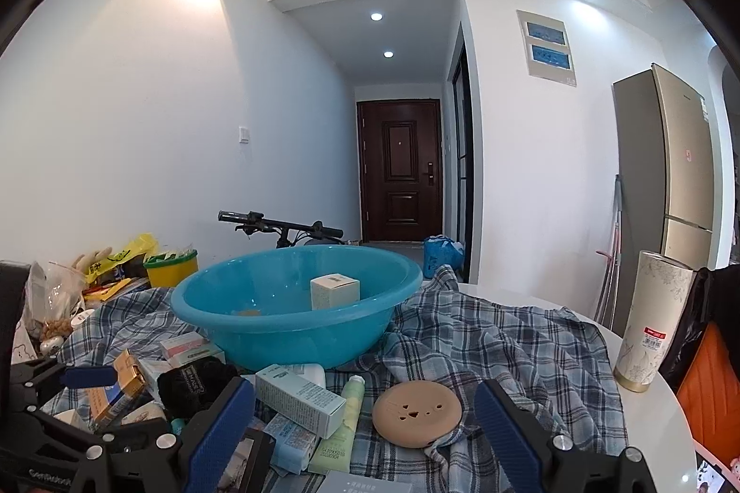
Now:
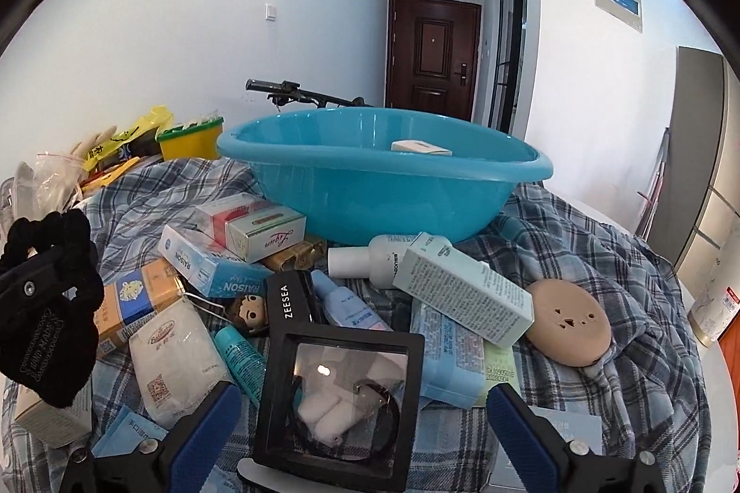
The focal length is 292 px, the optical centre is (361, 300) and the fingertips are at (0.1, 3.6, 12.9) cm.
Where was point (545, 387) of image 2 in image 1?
[380, 463]
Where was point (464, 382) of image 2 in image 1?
[289, 454]
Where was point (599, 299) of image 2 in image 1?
[459, 389]
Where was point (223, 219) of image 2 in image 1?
[173, 353]
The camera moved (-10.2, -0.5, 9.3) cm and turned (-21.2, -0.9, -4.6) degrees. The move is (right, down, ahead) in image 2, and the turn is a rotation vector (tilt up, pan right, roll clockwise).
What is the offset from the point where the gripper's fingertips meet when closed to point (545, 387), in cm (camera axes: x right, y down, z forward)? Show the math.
Same point in image 1: (380, 463)
Lens distortion: too large to triangulate
Depth ~ 14.9 cm
Right of the camera ~ 11.3 cm
Down from the camera ~ 5.4 cm
From the fingertips = (right, down, depth) - fingertips = (11.3, 5.4, 14.9) - (0.1, 3.6, 12.9) = (11.2, 1.8, 2.0) cm
Between the fingers? no
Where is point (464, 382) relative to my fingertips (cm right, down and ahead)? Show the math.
Same point in image 1: (289, 454)
Lens distortion: too large to triangulate
Depth ~ 13.8 cm
Right of the camera ~ 5.3 cm
Down from the camera ~ 4.2 cm
From the fingertips = (right, down, depth) - fingertips = (5.3, 4.2, 13.8) - (0.1, 3.6, 12.9) = (5.2, 0.6, 0.9) cm
Between the fingers? no
